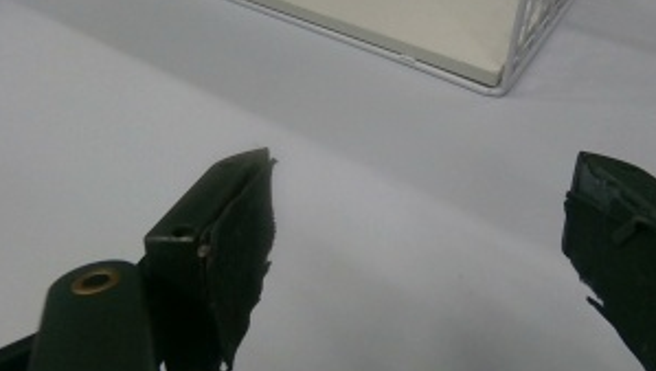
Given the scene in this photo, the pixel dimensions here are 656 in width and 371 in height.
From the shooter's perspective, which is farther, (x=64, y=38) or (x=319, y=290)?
(x=64, y=38)

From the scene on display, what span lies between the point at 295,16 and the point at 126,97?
11.6 cm

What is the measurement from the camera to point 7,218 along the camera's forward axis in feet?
0.771

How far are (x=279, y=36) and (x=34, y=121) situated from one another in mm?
148

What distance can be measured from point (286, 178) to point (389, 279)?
0.072m

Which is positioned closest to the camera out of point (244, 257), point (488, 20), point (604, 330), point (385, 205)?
point (244, 257)

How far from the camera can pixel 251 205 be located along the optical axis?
86 mm

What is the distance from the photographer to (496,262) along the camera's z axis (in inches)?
7.65

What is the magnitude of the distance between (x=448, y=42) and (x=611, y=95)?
0.095m

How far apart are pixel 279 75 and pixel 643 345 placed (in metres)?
0.243

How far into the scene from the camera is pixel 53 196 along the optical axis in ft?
0.792

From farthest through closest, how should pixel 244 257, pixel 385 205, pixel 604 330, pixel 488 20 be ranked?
pixel 488 20 > pixel 385 205 > pixel 604 330 > pixel 244 257

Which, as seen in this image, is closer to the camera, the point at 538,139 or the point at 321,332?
the point at 321,332

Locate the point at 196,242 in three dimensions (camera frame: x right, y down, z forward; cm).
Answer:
(-1.8, 0.8, 6.9)

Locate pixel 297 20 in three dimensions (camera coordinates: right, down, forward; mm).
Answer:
(-20, -108, 312)

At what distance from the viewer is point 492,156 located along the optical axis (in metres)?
0.229

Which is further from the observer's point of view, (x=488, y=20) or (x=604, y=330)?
(x=488, y=20)

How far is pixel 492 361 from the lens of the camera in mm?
170

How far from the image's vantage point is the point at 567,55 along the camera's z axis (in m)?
0.273

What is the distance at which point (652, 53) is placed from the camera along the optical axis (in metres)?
0.268

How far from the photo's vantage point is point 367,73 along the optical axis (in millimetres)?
278

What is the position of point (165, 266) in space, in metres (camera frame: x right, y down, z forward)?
(-0.023, 0.011, 0.070)

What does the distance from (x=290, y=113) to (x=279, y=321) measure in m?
0.118
